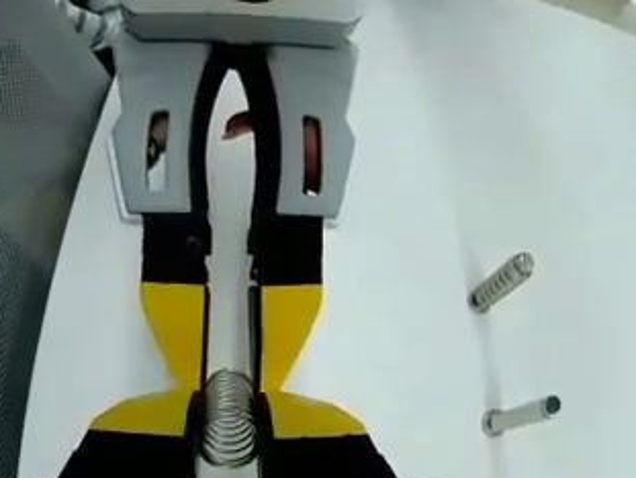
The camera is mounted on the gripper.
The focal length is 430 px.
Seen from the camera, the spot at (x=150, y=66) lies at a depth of 0.125 m.
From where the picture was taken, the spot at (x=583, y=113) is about 0.399 m away.
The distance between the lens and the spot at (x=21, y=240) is 0.231 m.
